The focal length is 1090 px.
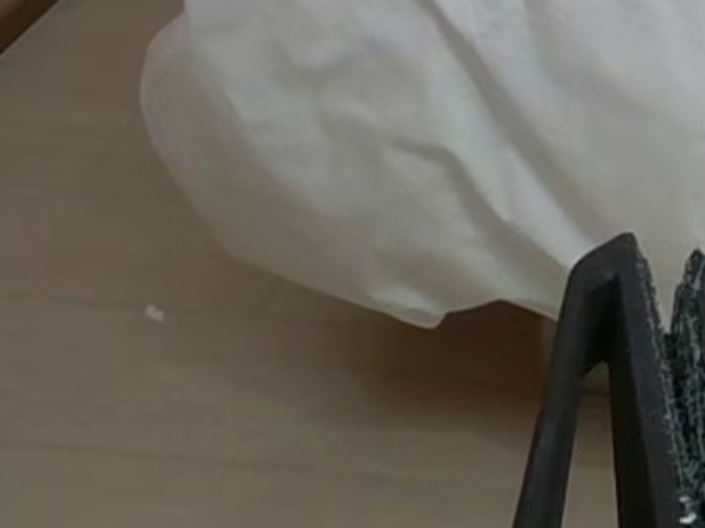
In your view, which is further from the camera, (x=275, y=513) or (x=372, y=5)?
(x=275, y=513)

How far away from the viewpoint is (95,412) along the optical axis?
1087 mm

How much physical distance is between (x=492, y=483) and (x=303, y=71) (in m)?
0.407

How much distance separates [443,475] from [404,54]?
41.0 centimetres

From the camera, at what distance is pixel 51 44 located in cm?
171.2

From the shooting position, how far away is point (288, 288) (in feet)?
3.924

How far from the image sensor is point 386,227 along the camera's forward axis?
755 millimetres

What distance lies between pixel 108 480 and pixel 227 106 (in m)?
0.416

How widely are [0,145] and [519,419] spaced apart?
0.825 metres

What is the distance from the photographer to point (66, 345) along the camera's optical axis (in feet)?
3.835

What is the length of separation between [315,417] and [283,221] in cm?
29.7

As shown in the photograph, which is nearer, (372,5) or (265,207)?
(372,5)

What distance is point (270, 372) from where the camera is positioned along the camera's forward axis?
1.098 metres

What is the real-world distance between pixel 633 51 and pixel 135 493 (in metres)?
0.596

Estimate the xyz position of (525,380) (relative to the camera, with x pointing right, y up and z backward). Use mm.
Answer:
(165, -111, -1019)

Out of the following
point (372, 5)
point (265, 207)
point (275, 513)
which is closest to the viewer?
point (372, 5)

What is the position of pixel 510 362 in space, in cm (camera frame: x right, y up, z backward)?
(15.6, -9.6, -105.5)

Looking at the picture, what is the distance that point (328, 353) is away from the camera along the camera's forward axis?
1.105m

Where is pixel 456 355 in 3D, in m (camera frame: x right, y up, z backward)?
(0.105, -0.091, -1.075)

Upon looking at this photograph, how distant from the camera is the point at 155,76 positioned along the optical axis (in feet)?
2.604

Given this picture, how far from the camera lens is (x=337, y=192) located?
75.5 cm

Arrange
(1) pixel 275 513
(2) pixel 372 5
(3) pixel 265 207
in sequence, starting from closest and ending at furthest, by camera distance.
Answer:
1. (2) pixel 372 5
2. (3) pixel 265 207
3. (1) pixel 275 513
